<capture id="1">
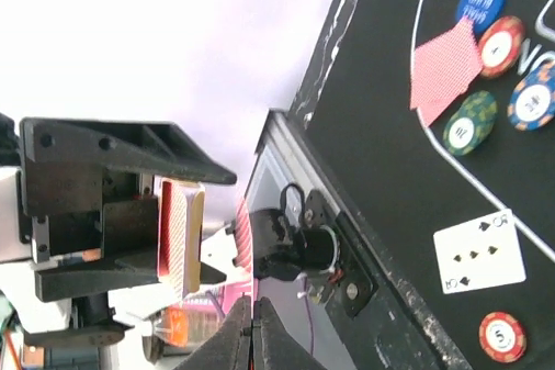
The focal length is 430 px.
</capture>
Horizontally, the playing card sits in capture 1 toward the right.
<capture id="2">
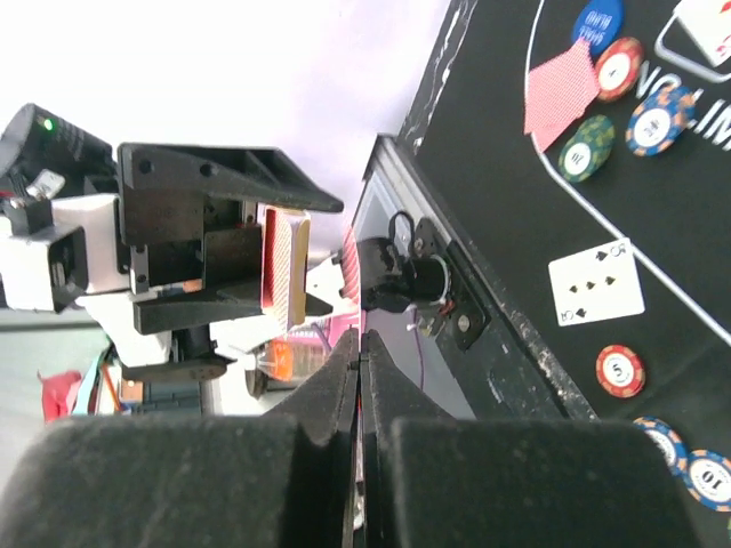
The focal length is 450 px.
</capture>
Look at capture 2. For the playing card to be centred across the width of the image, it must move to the left.
